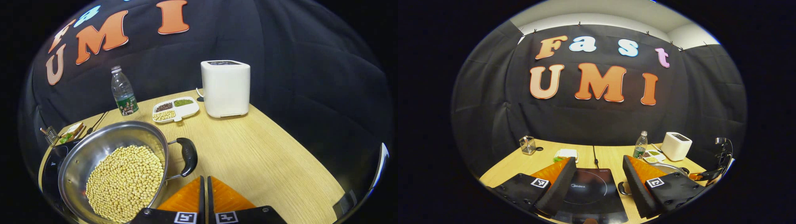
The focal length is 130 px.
Q: From the camera's point of view, how much farther is the surface at 101,91 than the surface at 274,185? I need it in cm. Reply in plain English.
A: Roughly 37.6 centimeters farther from the camera.
Q: Camera distance of the surface at 109,82? I need it in cm. Reply in plain English.
A: Estimated at 51.7 centimeters.
Q: Find the depth of the pot near 115,167. I need it in cm. Reply in plain English.
A: Roughly 19.4 centimeters.
